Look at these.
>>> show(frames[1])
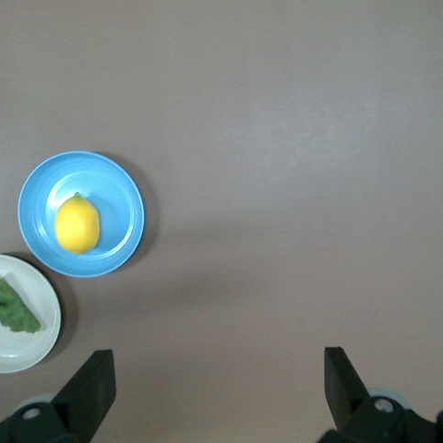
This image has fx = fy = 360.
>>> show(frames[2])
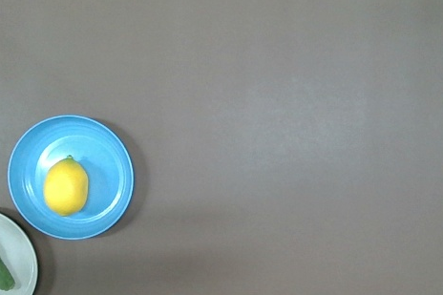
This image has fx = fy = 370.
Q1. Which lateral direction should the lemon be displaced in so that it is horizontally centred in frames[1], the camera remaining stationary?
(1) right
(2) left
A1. 1

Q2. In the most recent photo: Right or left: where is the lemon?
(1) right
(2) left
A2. 2

